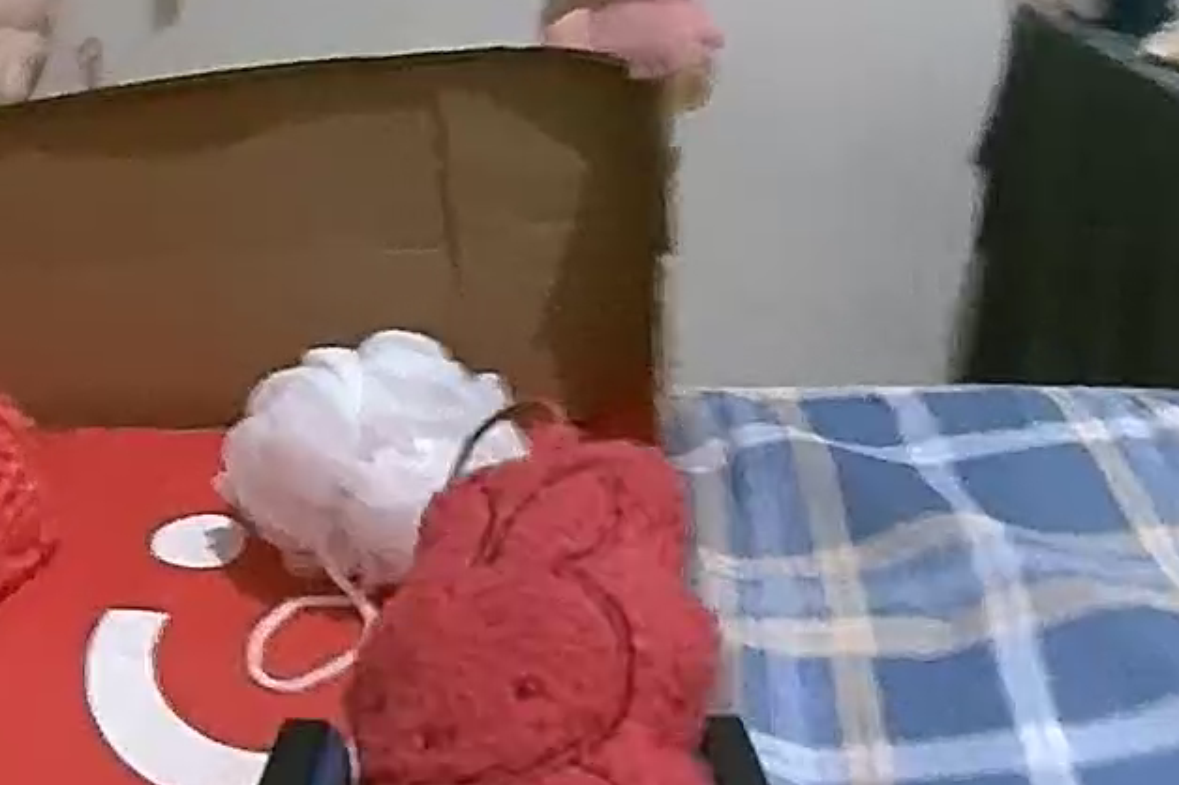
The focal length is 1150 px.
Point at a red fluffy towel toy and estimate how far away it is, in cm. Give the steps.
Pixel: (528, 693)
Endpoints: (353, 749), (705, 775)
Size in pixels = sqrt((705 - 353)**2 + (775 - 749)**2) = 353 px
Physical size ~ 3.3 cm
Distance = focal length * physical size / size in pixels = 1150 * 3.3 / 353 = 10.8 cm
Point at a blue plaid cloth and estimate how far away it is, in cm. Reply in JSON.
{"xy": [1164, 710], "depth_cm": 26.1}
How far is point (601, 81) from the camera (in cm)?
35.4
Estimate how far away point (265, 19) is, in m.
1.213
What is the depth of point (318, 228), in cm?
39.4
